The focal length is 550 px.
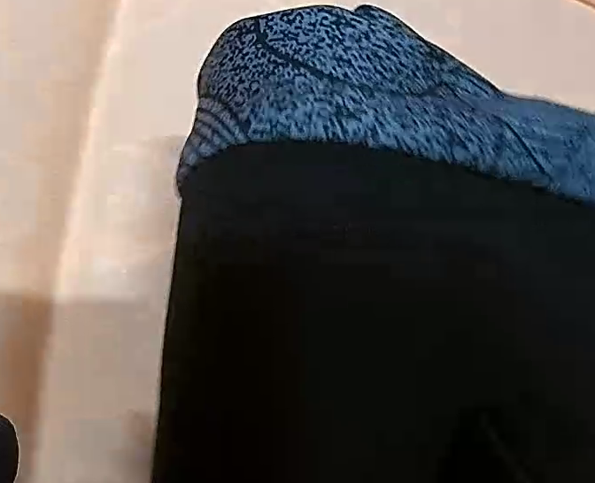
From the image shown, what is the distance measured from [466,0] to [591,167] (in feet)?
0.485

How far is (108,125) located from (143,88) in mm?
20

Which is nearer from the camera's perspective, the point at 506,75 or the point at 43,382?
the point at 43,382

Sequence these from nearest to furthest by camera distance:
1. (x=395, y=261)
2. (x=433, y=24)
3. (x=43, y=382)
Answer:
(x=395, y=261)
(x=43, y=382)
(x=433, y=24)

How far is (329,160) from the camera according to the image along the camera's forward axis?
0.107 meters

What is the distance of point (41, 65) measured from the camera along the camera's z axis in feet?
0.610

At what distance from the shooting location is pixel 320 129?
108 mm

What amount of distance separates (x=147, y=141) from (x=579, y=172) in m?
0.146

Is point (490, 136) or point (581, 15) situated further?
point (581, 15)

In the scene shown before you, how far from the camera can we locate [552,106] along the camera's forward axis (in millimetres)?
128

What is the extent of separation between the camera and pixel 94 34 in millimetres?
198

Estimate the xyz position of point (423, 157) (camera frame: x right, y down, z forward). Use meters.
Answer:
(0.026, -0.017, 0.111)

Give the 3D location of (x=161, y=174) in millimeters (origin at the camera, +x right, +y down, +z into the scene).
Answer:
(-49, -24, 194)

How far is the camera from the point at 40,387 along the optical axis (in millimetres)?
166

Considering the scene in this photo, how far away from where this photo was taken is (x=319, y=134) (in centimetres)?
10.8

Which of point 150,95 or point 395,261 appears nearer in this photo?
point 395,261

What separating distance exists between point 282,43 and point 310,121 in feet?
0.071

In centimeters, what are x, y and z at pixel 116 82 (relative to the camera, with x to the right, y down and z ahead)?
(-6.9, -6.2, 19.7)

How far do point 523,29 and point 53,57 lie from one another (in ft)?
0.714

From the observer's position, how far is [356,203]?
0.345 feet

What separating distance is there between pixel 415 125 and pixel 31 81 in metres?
0.148

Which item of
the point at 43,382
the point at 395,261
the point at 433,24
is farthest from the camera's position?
the point at 433,24

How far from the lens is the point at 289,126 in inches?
4.29
